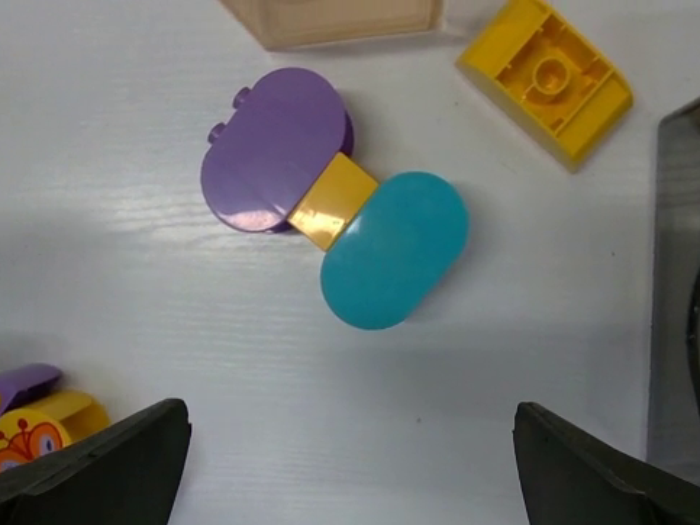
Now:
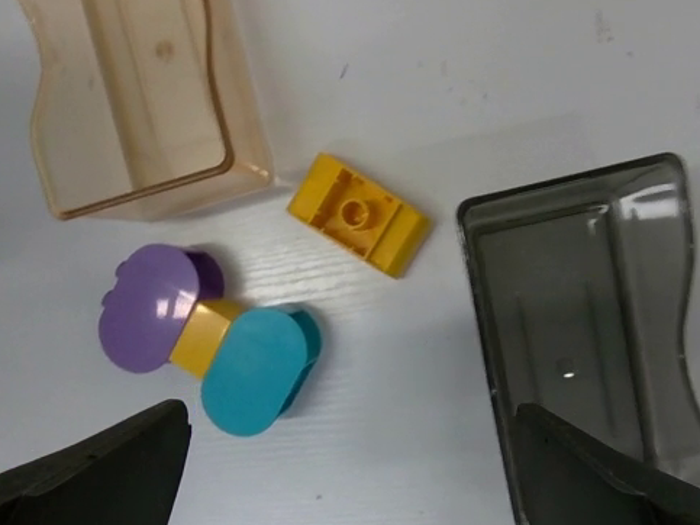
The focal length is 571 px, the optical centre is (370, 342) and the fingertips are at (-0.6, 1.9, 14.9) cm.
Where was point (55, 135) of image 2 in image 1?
out of view
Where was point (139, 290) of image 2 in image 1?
[262, 129]
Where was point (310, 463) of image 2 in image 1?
[422, 378]
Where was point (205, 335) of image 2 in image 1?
[339, 198]
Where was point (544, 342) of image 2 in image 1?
out of view
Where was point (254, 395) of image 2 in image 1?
[388, 280]
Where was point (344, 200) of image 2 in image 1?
[542, 56]
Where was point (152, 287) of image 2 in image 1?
[282, 126]
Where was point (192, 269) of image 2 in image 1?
[339, 109]
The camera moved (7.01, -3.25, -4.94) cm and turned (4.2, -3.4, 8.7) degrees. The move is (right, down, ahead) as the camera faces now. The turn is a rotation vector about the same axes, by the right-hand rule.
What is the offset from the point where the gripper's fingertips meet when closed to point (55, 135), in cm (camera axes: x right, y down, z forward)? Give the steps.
Same point in image 1: out of view, so can't triangulate
Estimated depth ≈ 22.4 cm
Right of the camera ≈ -12.5 cm
Down from the camera ≈ -8.2 cm
From the fingertips = (right, down, depth) − fingertips = (-12.5, -8.2, 22.4) − (-0.6, 1.9, 14.9) = (-11.9, -10.1, 7.5) cm
Is that point where the fingertips would close? no
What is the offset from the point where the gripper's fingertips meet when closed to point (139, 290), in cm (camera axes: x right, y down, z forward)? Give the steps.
Same point in image 1: (262, 129)
Lens distortion: small
Corrected for the turn = (262, 129) rotated by (-4.2, 3.4, -8.7) degrees = (272, 193)
Shift in x = 272 − 139 = 133 px
Pixels from centre = 272 − 370 = -98 px
Depth = (focal length × move right − pixels from centre × move ahead) ÷ shift = (571 × 7.01 − (-98) × (-4.94)) ÷ 133 = (4002.71 − 484.12) ÷ 133 = 3518.59 ÷ 133 = 26.5 cm
Right of the camera = (x − centre x) × depth ÷ focal length = (139 − 370) × 26.5 ÷ 571 = -10.7 cm
Down from the camera = (y − centre y) × depth ÷ focal length = (290 − 342) × 26.5 ÷ 571 = -2.4 cm
From the fingertips = (right, down, depth) − fingertips = (-10.7, -2.4, 26.5) − (-0.6, 1.9, 14.9) = (-10.1, -4.3, 11.6) cm
Is that point where the fingertips would close? no
